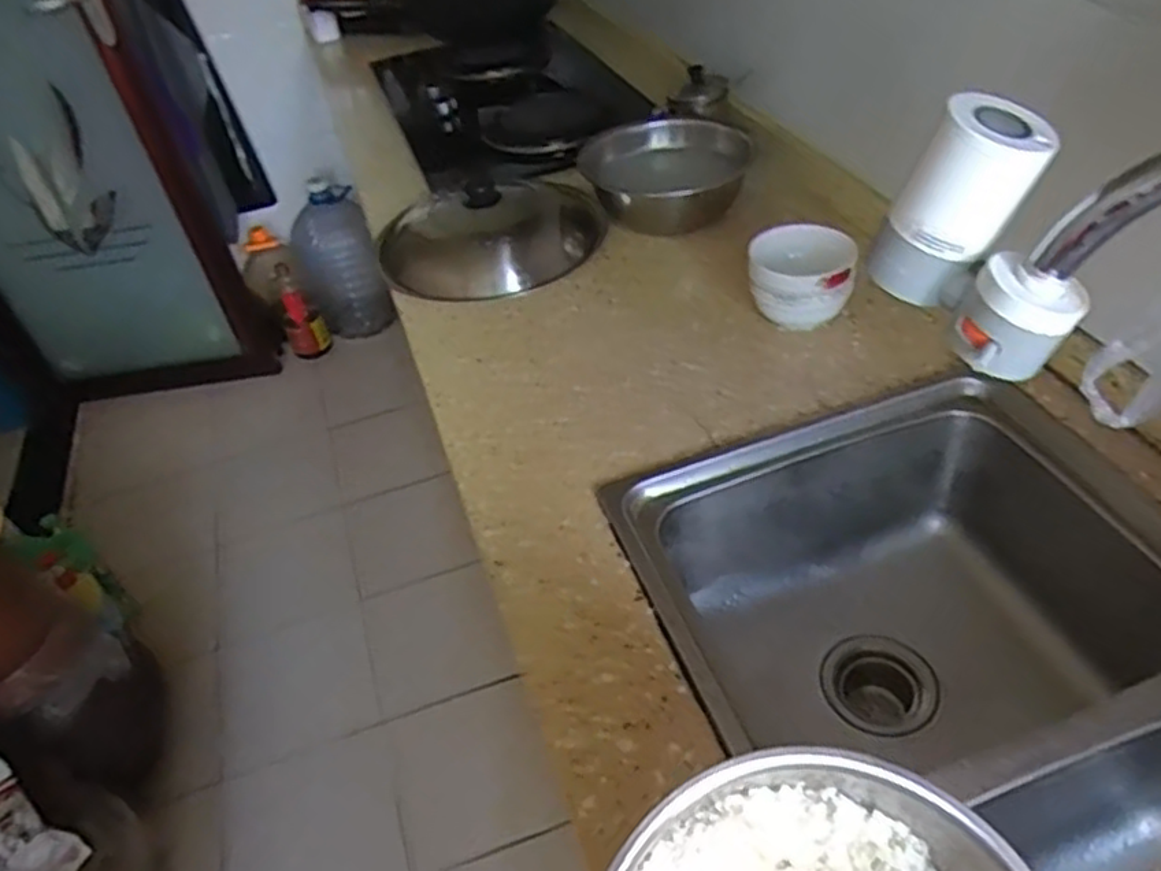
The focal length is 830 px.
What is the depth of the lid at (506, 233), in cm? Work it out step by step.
Opposite edges: (378, 256), (607, 224)
Actual span ≈ 33.5 cm
Span in pixels = √((607 − 378)² + (256 − 224)²) = 231 px
Distance = focal length × actual span / span in pixels = 830 × 33.5 / 231 = 120.4 cm
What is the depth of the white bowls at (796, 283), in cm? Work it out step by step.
Opposite edges: (747, 274), (856, 274)
Actual span ≈ 12.6 cm
Span in pixels = 856 − 747 = 109 px
Distance = focal length × actual span / span in pixels = 830 × 12.6 / 109 = 95.9 cm
